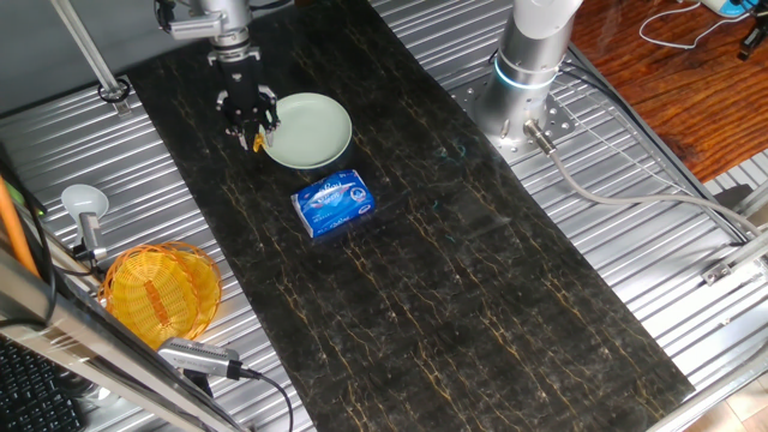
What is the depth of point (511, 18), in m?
0.985
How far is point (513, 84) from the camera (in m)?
1.083
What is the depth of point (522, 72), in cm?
104.8
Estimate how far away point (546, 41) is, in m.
0.972
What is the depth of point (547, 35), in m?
0.958
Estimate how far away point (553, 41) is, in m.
0.974
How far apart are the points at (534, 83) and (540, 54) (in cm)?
7.7
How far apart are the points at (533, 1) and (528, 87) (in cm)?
19.8
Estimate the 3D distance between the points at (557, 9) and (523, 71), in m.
0.162
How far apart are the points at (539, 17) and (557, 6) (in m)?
0.041
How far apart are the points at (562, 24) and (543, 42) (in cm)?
4.9
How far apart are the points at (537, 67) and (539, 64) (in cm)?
1.0
